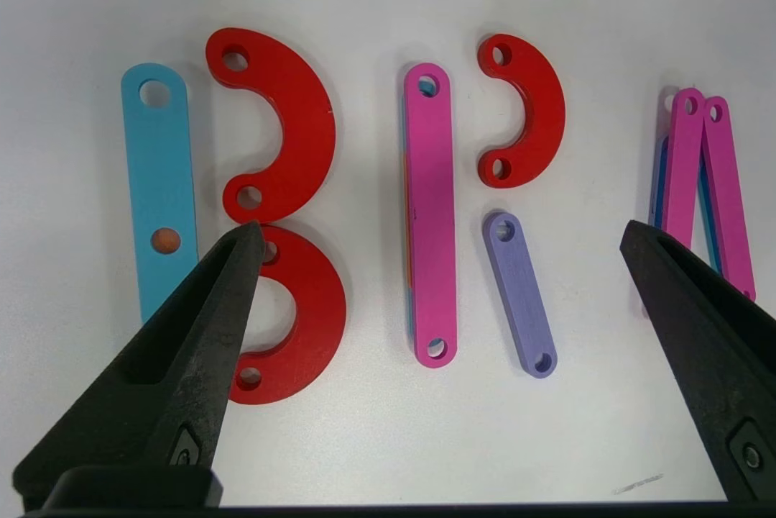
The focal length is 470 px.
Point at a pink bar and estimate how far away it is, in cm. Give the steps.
Position in the image: (429, 112)
Edges: (426, 63), (436, 366)
Size in pixels = √((436 − 426)² + (366 − 63)²) = 303 px
Real size ≈ 13.2 cm
Distance from the camera = focal length × real size / size in pixels = 470 × 13.2 / 303 = 20.5 cm
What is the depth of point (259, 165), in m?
0.182
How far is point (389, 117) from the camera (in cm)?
19.9
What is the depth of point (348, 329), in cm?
20.3
